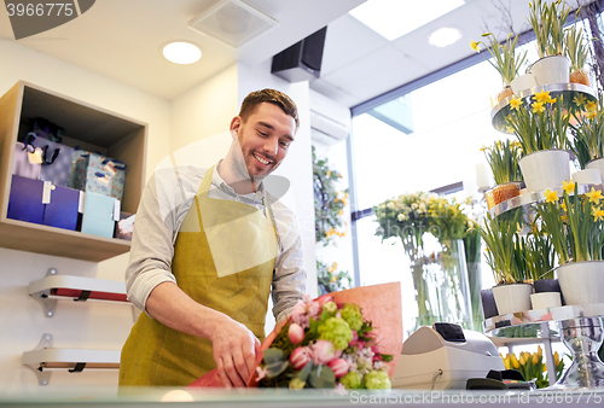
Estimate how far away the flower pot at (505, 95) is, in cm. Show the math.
Opposite edges: (496, 99), (512, 90)
Physical size ≈ 5.6 cm
Size in the image = √((512 - 496)² + (99 - 90)²) = 18 px
Focal length ≈ 520 px
Depth = focal length · physical size / size in the image = 520 · 5.6 / 18 = 161.8 cm
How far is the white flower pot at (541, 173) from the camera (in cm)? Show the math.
Opposite edges: (521, 170), (570, 170)
Physical size ≈ 13.1 cm
Size in the image = 570 - 521 = 49 px
Depth = focal length · physical size / size in the image = 520 · 13.1 / 49 = 139.0 cm
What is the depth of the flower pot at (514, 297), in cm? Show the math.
Opposite edges: (492, 291), (532, 291)
Physical size ≈ 10.5 cm
Size in the image = 532 - 492 = 40 px
Depth = focal length · physical size / size in the image = 520 · 10.5 / 40 = 136.5 cm
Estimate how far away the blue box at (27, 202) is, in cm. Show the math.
Opposite edges: (30, 178), (24, 221)
Physical size ≈ 16.1 cm
Size in the image = √((30 - 24)² + (221 - 178)²) = 43 px
Depth = focal length · physical size / size in the image = 520 · 16.1 / 43 = 194.7 cm
